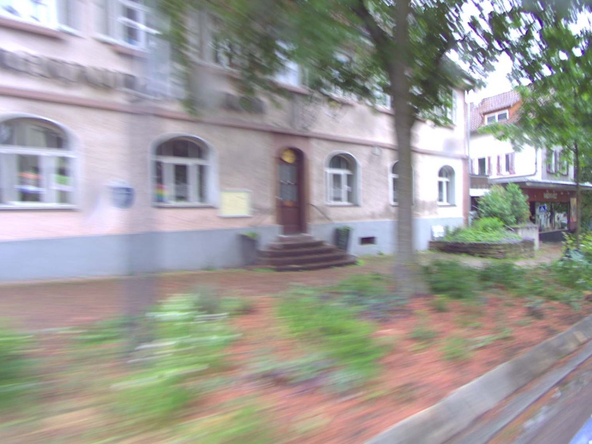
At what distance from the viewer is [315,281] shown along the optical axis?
8230 mm

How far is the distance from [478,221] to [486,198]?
3.03m

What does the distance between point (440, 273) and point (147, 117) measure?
4.64 m

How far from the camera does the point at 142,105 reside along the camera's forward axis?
2.96 m

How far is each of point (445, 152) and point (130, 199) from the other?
13.1 metres

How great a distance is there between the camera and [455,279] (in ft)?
18.8

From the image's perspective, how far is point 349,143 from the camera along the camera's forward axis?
13031mm

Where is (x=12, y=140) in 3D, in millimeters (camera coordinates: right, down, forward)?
(-5525, -1529, 7549)

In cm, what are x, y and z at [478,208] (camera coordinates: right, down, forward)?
(941, -67, 2018)

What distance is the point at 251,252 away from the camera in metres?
10.1

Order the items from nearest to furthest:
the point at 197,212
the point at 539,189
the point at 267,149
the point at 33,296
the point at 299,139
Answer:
the point at 33,296 → the point at 197,212 → the point at 267,149 → the point at 299,139 → the point at 539,189

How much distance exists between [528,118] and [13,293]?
32.0ft

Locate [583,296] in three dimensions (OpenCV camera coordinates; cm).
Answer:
(480, 119, 657)

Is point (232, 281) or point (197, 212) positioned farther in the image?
point (197, 212)

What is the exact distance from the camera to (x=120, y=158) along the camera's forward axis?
8.51 m

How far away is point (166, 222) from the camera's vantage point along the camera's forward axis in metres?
9.14

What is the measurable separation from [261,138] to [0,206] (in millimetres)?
6115

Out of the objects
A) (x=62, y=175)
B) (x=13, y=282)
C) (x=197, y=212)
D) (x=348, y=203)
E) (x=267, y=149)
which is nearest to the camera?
(x=13, y=282)

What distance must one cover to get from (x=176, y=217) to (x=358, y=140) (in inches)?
269

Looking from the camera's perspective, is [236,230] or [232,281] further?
[236,230]

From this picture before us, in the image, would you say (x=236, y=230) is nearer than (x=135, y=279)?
No

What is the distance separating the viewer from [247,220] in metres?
10.6

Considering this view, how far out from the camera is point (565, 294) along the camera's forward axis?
639 cm
